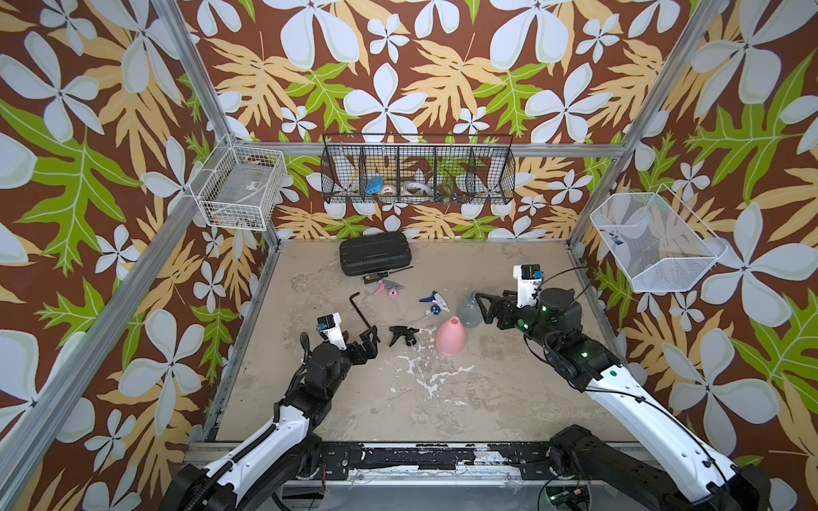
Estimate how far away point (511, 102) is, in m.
0.864
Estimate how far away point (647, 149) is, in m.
0.890
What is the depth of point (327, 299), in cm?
106.1
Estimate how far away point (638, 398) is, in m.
0.476
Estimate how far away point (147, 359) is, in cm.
64.8
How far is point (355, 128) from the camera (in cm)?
92.1
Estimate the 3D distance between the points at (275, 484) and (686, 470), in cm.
64.6
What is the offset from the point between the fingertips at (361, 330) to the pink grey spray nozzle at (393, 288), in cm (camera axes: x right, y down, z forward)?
7.5, -10.1, 22.4
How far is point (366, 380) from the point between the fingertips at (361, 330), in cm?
17.0
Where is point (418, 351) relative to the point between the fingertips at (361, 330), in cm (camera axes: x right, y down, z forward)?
15.8, 8.2, 9.8
